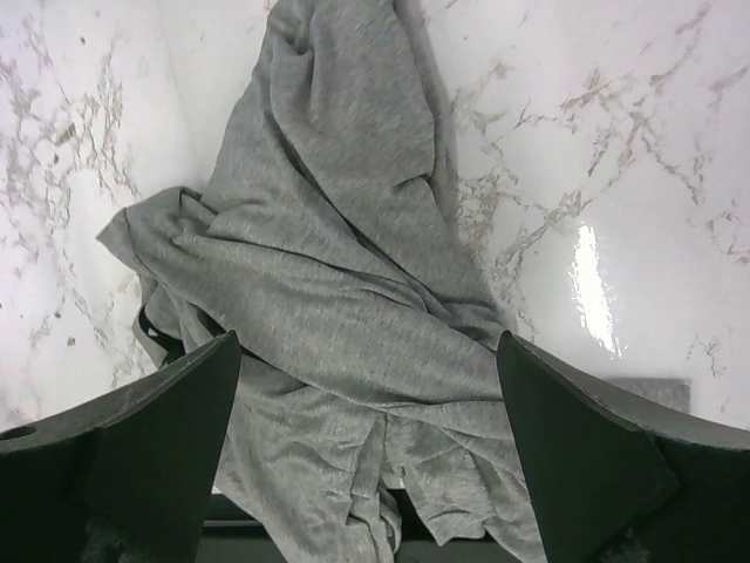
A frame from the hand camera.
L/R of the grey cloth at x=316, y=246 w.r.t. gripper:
left
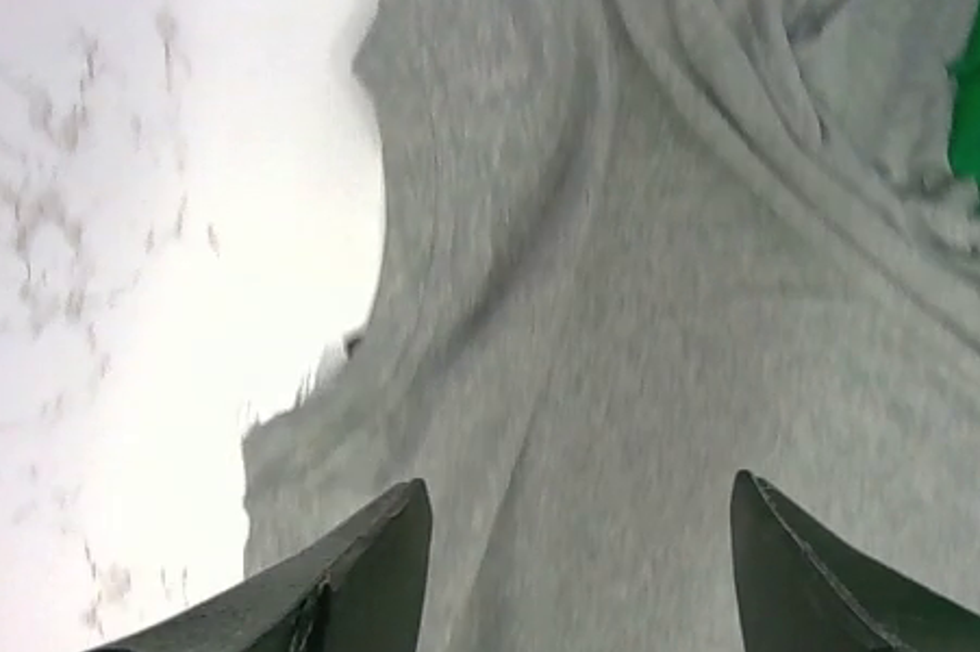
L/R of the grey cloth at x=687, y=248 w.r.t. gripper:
right
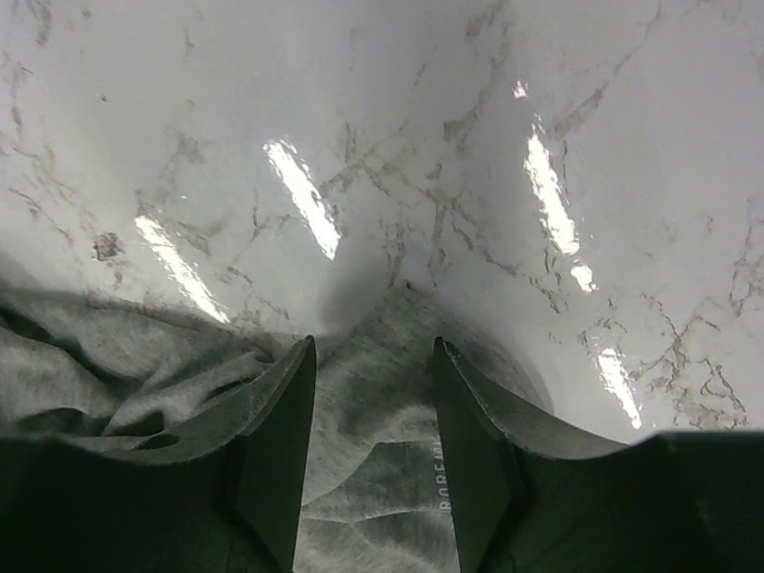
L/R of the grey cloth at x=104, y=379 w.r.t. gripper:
left
